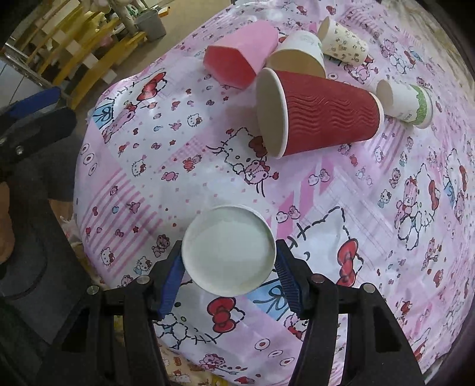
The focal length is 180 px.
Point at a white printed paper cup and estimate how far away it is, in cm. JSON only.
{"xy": [227, 250], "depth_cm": 9.8}
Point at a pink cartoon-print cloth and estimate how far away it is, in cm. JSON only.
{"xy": [184, 184], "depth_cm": 18.2}
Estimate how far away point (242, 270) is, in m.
0.095
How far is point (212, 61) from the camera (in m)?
0.165
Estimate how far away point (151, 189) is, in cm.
17.9
